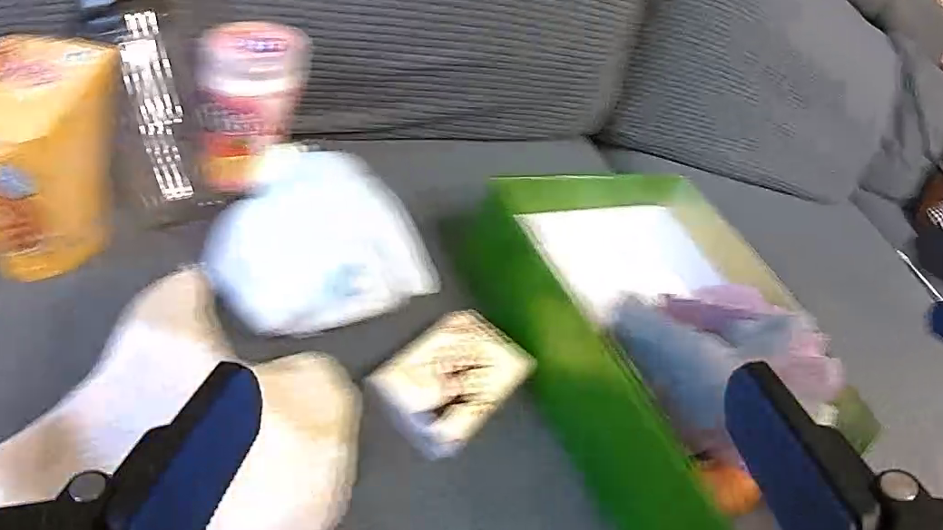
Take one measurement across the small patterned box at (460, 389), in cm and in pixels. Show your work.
Real span: about 5.7 cm
Opposite edges: (412, 341), (489, 418)
Span in pixels = sqrt((489 - 412)^2 + (418 - 341)^2) = 109 px
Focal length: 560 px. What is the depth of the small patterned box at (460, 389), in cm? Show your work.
Depth = focal length * real span / span in pixels = 560 * 5.7 / 109 = 29.3 cm
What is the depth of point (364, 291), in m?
0.260
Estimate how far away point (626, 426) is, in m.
0.255
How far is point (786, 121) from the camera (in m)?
0.680
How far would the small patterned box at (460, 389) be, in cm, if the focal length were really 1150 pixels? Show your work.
Depth = focal length * real span / span in pixels = 1150 * 5.7 / 109 = 60.1 cm
